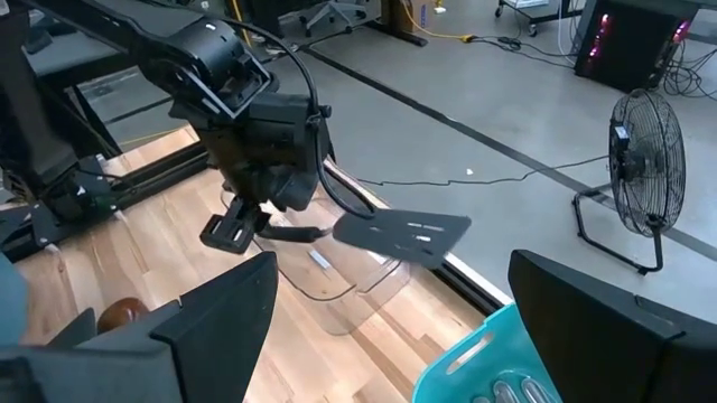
* **lens-to-black turner distance:** 16.4 inches.
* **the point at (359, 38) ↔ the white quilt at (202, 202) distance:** No white quilt in this image.
* **less depth (the point at (654, 76) vs the point at (39, 28)):** The point at (39, 28).
* **measured depth of the point at (193, 349):** 2.5 inches.
